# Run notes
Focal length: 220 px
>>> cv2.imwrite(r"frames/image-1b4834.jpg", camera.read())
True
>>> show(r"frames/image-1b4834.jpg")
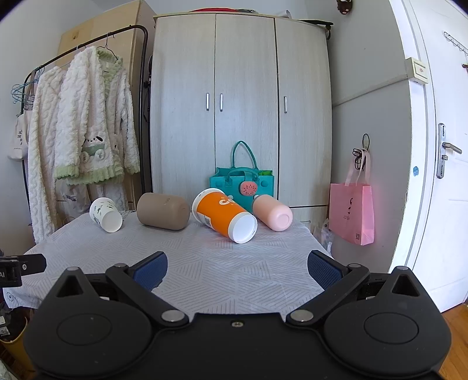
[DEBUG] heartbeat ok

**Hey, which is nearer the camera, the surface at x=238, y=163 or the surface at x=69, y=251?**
the surface at x=69, y=251

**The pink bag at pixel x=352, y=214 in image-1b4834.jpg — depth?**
902 mm

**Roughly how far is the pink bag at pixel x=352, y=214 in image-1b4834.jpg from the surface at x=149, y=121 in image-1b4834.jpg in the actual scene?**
1126 mm

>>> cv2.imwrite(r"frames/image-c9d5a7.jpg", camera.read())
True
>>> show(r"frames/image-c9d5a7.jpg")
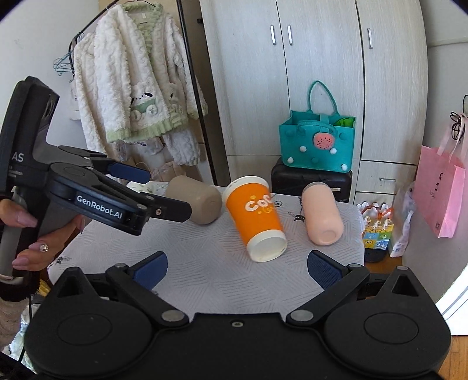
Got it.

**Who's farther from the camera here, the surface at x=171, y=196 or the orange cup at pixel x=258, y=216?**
the surface at x=171, y=196

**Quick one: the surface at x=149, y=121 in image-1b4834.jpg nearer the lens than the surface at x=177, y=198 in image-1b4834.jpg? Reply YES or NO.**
NO

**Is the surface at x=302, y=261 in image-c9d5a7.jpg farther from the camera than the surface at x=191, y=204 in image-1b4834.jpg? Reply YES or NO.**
NO

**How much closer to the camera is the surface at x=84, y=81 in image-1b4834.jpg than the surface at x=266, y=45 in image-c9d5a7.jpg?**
146 mm

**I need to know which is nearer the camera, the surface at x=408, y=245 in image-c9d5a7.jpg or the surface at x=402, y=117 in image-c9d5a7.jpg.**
the surface at x=402, y=117 in image-c9d5a7.jpg

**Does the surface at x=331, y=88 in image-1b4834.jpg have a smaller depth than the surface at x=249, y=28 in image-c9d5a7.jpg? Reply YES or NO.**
NO

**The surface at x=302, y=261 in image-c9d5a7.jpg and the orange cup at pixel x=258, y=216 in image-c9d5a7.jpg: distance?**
100 mm

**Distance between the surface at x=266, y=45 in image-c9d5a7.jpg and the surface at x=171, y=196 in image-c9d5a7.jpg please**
802 mm

